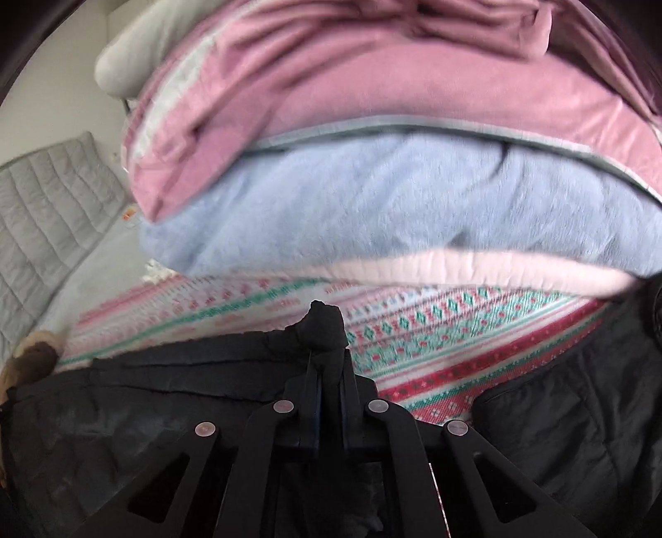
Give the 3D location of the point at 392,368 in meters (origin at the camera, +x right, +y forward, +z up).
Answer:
(0.054, 0.213, -0.070)

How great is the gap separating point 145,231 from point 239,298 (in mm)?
159

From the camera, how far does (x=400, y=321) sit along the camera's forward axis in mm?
251

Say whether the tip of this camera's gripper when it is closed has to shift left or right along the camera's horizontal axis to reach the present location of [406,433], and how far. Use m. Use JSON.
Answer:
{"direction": "right", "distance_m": 0.020}

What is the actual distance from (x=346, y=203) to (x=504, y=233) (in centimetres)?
14.4

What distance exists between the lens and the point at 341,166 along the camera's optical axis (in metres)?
0.204

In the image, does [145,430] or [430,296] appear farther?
[430,296]

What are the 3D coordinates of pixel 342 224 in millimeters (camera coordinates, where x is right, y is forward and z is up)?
(10, 224, 59)

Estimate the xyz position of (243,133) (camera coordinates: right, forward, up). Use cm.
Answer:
(-7.6, 17.9, 13.4)

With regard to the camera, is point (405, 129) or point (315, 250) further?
point (315, 250)

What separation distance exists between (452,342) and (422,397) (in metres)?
0.064

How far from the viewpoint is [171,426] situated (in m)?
0.163

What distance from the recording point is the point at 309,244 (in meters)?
0.243

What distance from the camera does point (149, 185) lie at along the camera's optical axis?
208 mm

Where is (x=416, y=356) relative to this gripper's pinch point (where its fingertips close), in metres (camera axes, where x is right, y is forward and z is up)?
(0.077, 0.089, -0.024)

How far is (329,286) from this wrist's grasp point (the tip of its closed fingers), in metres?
0.177

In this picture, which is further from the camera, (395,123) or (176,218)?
(176,218)

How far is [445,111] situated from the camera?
0.143 meters

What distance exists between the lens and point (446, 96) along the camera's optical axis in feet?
0.440

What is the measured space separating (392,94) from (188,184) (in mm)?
205

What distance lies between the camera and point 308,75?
142 mm

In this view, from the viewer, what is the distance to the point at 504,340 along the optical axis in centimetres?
20.5

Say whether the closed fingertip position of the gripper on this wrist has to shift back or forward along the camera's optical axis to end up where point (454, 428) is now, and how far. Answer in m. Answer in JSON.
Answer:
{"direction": "back", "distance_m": 0.066}

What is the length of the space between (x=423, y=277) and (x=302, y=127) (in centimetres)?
18.9

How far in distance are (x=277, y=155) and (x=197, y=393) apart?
0.749 feet
